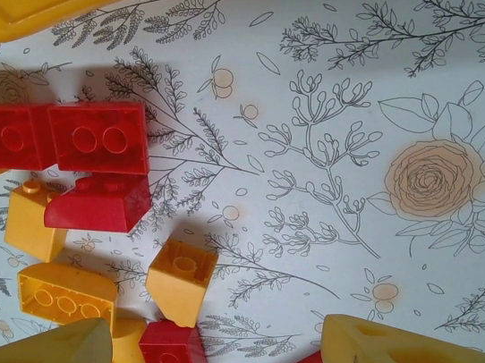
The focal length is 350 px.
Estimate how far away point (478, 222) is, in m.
0.164
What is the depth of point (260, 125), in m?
0.169
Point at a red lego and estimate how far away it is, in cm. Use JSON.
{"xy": [172, 349], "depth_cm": 20.8}
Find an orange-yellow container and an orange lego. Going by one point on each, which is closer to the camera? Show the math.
Orange-yellow container: pixel (4, 12), depth ≈ 13.5 cm
Orange lego: pixel (180, 271), depth ≈ 18.1 cm
Comparison: 13.5 < 18.1
Answer: orange-yellow container
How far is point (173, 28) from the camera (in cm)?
16.0
